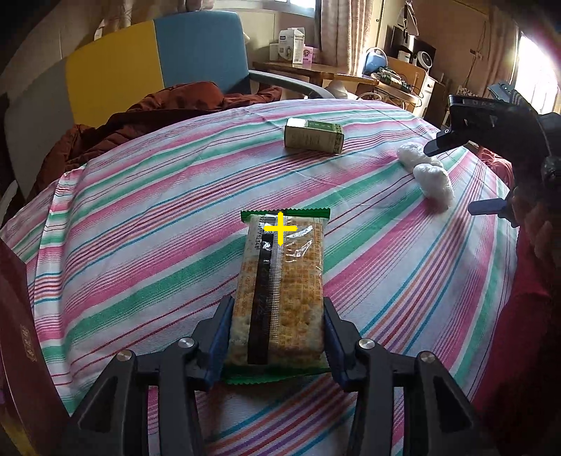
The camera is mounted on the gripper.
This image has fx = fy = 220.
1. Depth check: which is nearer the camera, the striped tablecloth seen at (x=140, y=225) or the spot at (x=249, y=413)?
spot at (x=249, y=413)
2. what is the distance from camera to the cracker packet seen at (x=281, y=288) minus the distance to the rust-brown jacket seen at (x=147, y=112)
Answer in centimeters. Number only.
-22.2
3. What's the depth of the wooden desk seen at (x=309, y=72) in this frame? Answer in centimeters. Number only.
70.1
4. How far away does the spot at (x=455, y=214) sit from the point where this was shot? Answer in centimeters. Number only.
19.7
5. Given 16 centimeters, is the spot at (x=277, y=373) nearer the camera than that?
yep
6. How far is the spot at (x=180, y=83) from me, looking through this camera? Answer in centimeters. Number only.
60.1
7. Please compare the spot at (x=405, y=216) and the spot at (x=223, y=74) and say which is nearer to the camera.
spot at (x=405, y=216)
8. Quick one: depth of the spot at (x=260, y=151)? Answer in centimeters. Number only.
24.1
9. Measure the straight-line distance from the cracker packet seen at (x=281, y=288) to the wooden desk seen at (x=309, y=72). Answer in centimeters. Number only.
97.8
